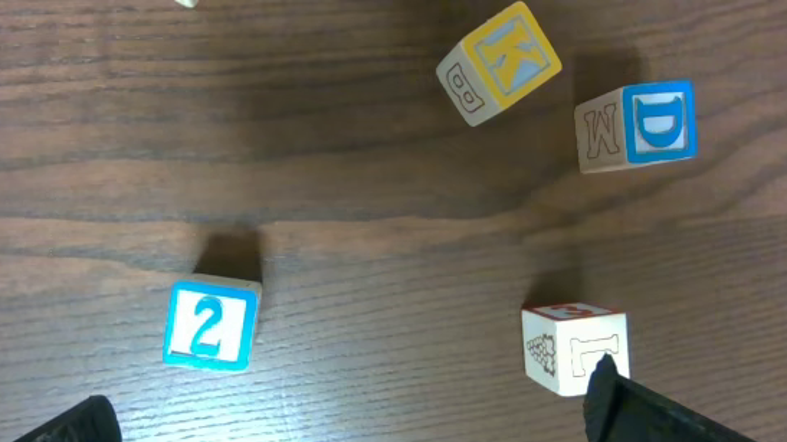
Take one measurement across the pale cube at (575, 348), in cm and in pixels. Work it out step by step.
Physical span ≈ 3.6 cm
Endpoints: (573, 304), (578, 395)
Apparent span = √((578 - 573)² + (395 - 304)²) = 91 px
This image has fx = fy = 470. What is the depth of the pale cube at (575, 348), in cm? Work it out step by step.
Depth = focal length × physical span / apparent span = 470 × 3.6 / 91 = 18.6 cm
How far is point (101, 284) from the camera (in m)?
0.186
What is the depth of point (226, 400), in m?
0.195
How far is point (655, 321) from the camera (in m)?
0.217
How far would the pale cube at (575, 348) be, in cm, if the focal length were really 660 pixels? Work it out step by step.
Depth = focal length × physical span / apparent span = 660 × 3.6 / 91 = 26.1 cm
